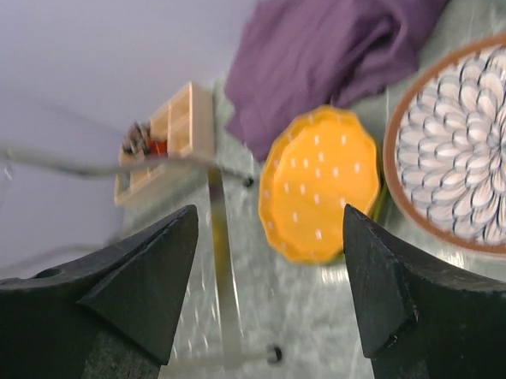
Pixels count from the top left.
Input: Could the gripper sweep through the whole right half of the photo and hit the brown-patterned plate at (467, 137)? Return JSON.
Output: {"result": "yes"}
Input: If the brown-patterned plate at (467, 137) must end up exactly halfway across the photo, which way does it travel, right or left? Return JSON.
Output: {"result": "left"}
